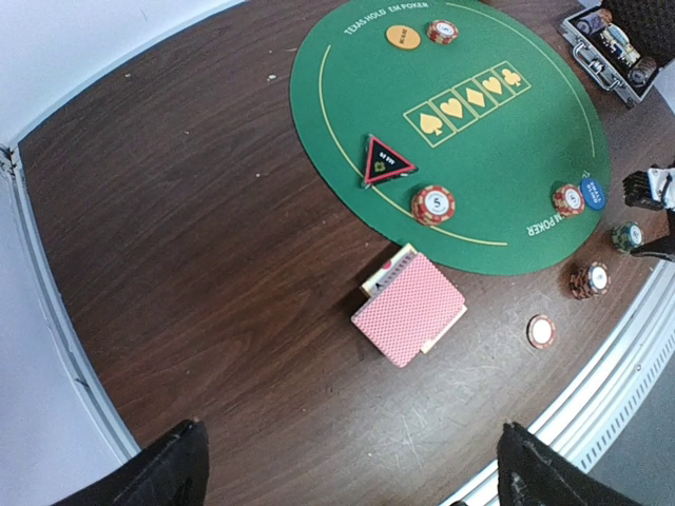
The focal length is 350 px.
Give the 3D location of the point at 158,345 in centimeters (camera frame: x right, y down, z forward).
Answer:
(-19.4, 8.4, 32.5)

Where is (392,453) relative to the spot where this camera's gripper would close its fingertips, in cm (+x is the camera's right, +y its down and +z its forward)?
(4.7, 14.2, 23.3)

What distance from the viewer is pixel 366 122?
395mm

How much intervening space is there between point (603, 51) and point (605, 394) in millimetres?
608

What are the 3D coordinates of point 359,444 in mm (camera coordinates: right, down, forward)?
(13, 182, 325)

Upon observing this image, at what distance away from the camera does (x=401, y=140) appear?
39.4cm

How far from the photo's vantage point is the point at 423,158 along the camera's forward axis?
392 millimetres

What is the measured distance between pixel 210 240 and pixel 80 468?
0.331 m

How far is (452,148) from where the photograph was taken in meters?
0.400

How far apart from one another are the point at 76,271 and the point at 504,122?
1.860ft

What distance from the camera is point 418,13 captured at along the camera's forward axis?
45.0cm

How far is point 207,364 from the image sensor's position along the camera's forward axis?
32.7 cm

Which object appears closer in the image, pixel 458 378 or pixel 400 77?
pixel 458 378

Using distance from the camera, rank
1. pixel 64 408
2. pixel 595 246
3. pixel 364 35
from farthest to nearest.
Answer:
pixel 364 35 > pixel 595 246 > pixel 64 408

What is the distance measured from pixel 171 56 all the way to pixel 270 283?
35.5 cm

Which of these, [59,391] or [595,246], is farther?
[595,246]

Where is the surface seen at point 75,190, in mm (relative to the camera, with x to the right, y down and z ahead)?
(-337, -91, 346)

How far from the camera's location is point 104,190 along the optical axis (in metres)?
0.350

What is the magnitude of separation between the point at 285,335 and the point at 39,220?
354mm

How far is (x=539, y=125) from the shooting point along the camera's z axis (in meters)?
0.426

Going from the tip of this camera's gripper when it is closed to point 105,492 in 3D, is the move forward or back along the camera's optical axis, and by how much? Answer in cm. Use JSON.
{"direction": "back", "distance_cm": 4.2}

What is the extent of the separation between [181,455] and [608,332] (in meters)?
0.493

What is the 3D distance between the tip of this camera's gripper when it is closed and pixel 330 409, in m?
0.255

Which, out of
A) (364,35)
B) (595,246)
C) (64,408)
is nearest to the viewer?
(64,408)

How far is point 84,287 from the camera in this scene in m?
0.326

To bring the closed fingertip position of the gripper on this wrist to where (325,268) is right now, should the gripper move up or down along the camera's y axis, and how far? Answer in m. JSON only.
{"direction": "up", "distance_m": 0.048}
